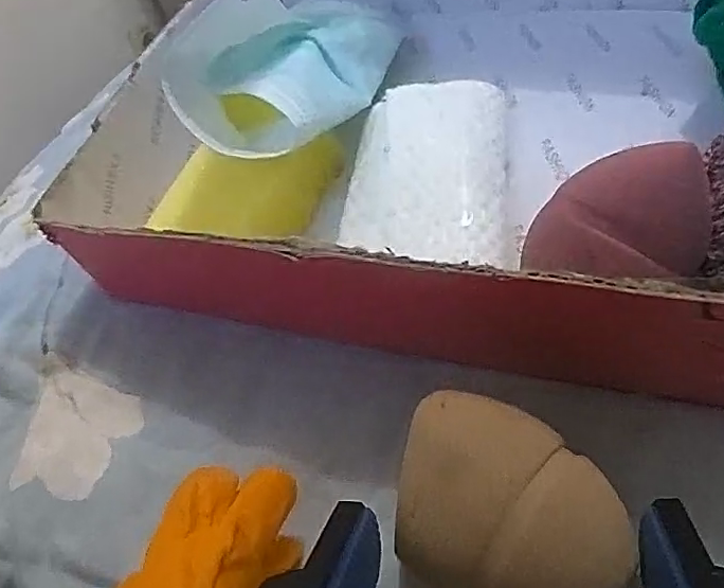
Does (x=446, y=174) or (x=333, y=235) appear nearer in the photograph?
(x=446, y=174)

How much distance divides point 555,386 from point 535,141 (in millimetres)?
87

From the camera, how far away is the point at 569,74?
21.3cm

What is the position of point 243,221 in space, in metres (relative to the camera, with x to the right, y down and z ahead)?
(-0.036, -0.022, 0.197)

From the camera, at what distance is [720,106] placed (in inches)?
7.01

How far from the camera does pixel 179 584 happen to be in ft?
0.383

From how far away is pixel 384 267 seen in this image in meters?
0.132

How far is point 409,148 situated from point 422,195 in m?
0.019

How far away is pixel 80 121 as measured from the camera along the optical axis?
1.266 ft

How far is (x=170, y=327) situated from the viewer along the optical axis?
0.216 m

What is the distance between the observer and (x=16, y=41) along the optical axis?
4.019 feet

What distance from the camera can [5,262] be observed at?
295mm

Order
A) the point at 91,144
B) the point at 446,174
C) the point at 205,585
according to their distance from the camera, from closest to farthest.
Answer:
the point at 205,585, the point at 446,174, the point at 91,144

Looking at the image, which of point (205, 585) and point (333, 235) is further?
point (333, 235)

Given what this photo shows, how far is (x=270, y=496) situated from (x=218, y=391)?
2.31 inches

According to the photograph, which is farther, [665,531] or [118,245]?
[118,245]

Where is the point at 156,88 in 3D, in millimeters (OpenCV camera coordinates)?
(-88, -84, 252)

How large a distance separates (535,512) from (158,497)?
114mm

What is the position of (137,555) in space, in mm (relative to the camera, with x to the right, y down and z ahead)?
(-67, 70, 166)

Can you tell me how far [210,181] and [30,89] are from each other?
1.355 metres

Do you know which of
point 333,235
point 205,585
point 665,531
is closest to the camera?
point 665,531

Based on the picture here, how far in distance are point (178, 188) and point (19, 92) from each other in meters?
1.327

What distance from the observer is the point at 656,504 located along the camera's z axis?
0.101m
